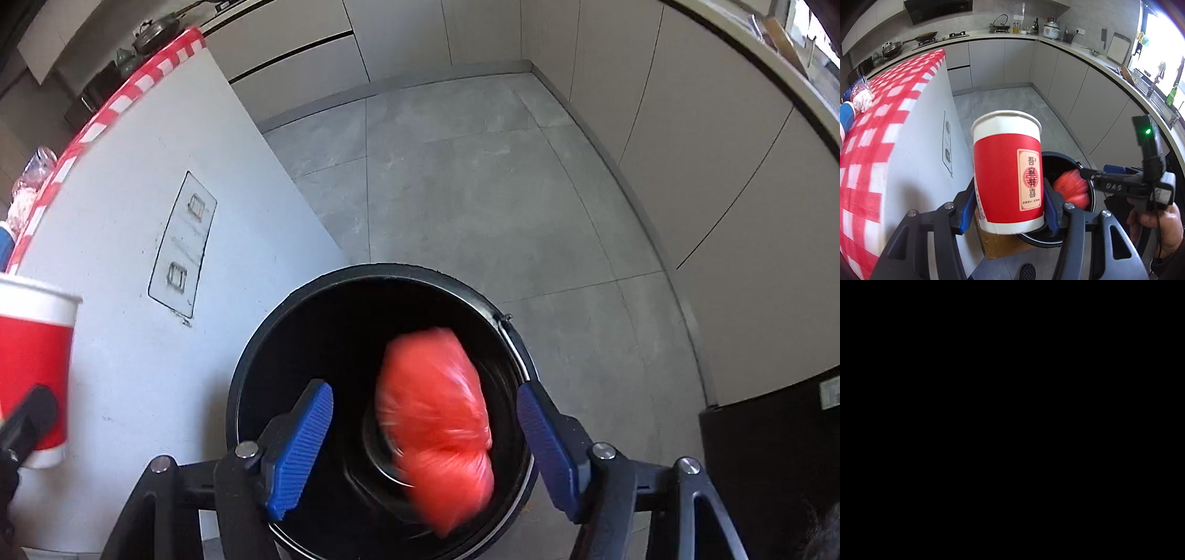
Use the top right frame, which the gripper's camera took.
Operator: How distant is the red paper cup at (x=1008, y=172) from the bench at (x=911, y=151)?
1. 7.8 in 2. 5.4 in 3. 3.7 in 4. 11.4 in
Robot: 2. 5.4 in
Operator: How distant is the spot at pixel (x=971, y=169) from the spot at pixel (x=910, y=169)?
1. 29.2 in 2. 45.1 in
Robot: 1. 29.2 in
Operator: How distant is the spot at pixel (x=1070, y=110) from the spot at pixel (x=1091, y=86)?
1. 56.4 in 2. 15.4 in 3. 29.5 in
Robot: 2. 15.4 in
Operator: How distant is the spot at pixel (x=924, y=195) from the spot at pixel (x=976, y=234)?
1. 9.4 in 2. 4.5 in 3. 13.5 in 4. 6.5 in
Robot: 3. 13.5 in
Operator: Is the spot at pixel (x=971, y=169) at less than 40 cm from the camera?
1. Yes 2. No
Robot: 2. No
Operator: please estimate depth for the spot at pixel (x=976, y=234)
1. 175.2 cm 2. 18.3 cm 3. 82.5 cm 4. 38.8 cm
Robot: 4. 38.8 cm
